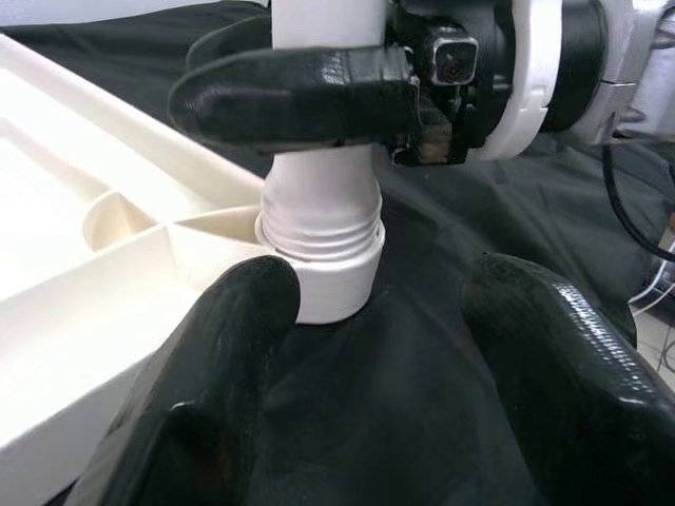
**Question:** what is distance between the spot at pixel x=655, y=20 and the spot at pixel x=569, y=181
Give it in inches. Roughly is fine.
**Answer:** 8 inches

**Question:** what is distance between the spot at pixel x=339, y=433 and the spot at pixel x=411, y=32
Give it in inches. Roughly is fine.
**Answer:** 5 inches

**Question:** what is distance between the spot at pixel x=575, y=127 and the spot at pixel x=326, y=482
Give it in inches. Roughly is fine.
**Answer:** 5 inches

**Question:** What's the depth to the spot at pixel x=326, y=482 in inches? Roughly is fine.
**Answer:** 5 inches

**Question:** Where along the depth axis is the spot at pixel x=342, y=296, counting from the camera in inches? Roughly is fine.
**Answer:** 6 inches

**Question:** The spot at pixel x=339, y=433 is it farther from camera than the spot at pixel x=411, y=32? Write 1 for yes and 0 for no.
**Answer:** 1

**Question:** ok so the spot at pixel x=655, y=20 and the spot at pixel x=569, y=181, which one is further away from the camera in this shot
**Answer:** the spot at pixel x=569, y=181

